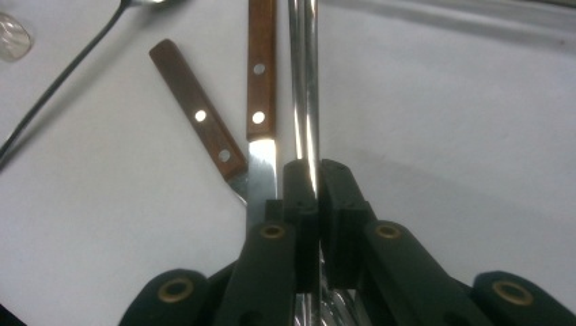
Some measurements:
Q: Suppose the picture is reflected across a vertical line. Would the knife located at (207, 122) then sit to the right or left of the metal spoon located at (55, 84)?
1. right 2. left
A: 2. left
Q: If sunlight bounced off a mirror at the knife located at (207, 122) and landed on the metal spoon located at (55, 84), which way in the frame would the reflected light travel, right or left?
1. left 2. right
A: 1. left
